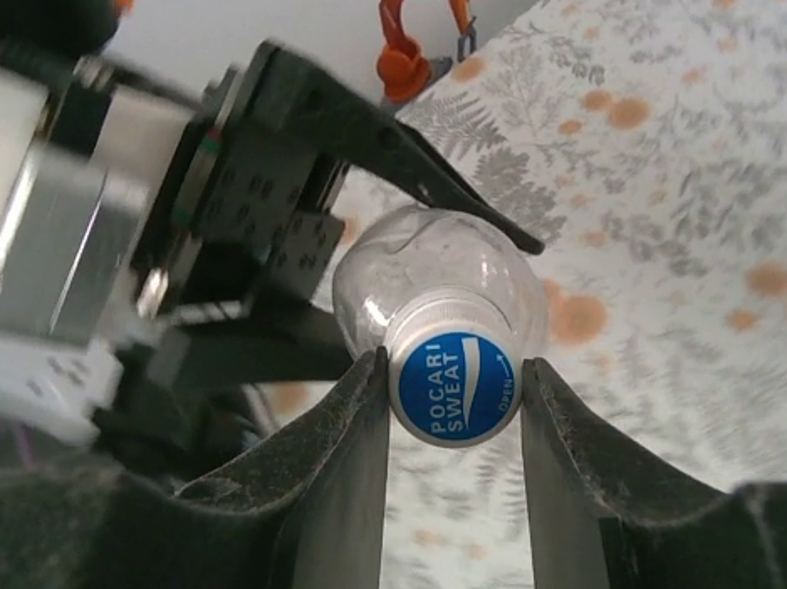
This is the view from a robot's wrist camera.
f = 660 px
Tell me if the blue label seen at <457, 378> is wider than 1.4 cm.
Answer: Yes.
